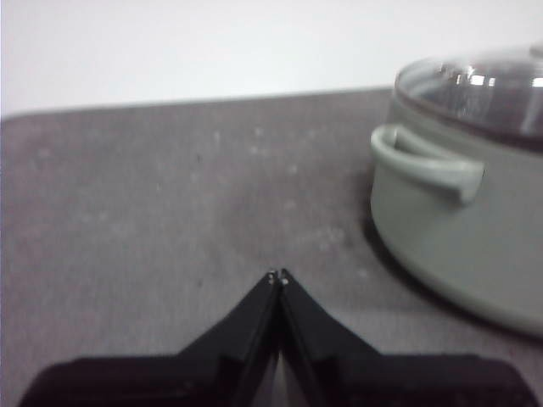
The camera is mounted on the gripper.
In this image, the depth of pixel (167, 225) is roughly 15.0 inches.
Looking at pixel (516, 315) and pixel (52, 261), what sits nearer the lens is pixel (516, 315).
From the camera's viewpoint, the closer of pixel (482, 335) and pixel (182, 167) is pixel (482, 335).
